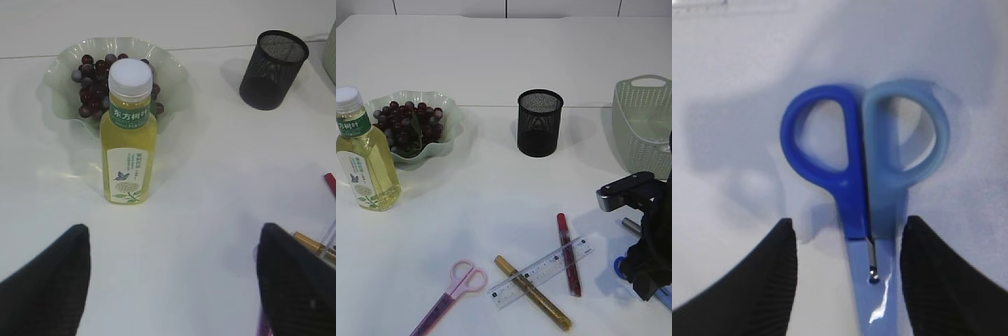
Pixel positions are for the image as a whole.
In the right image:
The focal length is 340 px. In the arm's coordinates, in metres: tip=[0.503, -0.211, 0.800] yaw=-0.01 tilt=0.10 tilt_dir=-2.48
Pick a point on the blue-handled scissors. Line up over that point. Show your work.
Blue-handled scissors: pixel (864, 165)
Spot straight below the gripper: (847, 226)
Offset right in the picture ≈ 0.005 m
Offset up in the picture ≈ 0.023 m
Picture right, in the arm's axes = (cos(yaw), sin(yaw)) = (cos(-0.01), sin(-0.01)) = (1.000, -0.010)
Picture up, in the arm's axes = (-sin(yaw), cos(yaw)) = (0.010, 1.000)
Move = offset right * picture right + offset up * picture up = 0.005 * (1.000, -0.010) + 0.023 * (0.010, 1.000) = (0.005, 0.023) m
New position = tip + move = (0.503, -0.211) + (0.005, 0.023) = (0.508, -0.188) m
Distance to move = sqrt(0.005^2 + 0.023^2) = 0.024 m
Lined up already (within 0.02 m)? 0.024 >= 0.02, so no
